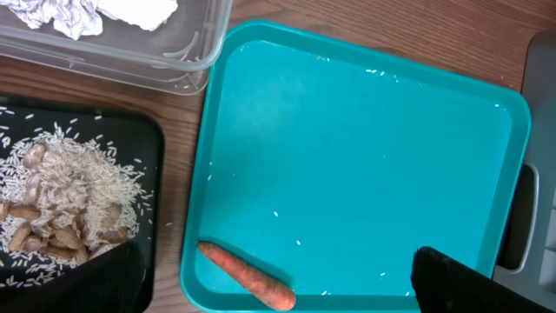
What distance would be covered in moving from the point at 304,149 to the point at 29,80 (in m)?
0.258

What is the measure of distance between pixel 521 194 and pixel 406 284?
0.661 ft

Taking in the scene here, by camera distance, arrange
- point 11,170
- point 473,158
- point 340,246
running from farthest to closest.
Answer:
point 473,158
point 340,246
point 11,170

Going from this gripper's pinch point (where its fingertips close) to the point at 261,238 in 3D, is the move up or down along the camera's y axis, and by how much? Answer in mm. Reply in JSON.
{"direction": "down", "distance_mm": 55}

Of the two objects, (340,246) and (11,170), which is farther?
(340,246)

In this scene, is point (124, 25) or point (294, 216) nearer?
point (124, 25)

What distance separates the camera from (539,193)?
14.23 inches

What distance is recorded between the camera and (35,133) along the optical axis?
0.243 meters

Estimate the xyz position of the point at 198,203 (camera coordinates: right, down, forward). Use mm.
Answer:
(-82, 47, 286)

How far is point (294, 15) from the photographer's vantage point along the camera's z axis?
0.290m

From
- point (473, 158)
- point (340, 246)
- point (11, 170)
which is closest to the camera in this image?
point (11, 170)

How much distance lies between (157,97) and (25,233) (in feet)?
0.536

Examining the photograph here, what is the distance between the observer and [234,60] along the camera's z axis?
0.913ft

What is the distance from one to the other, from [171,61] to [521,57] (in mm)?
441

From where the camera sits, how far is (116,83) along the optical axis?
256 mm

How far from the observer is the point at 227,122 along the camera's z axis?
0.285m

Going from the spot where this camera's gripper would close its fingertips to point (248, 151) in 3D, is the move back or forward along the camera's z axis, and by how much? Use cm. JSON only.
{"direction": "forward", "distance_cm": 19.9}

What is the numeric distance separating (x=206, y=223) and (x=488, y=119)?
379 millimetres

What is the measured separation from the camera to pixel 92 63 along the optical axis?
24.6cm

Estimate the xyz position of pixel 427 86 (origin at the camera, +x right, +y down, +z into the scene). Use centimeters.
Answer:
(17.9, -8.6, 33.8)

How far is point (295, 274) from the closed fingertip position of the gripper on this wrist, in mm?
256

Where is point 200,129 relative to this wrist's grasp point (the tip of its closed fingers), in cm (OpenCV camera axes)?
(-7.5, -6.1, 17.7)

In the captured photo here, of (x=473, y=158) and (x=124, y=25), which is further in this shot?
(x=473, y=158)

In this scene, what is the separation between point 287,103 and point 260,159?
6.5 centimetres

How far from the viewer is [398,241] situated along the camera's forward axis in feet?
1.179

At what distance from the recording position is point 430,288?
0.085m

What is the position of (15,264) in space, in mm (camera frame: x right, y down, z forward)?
(-240, 97, 254)
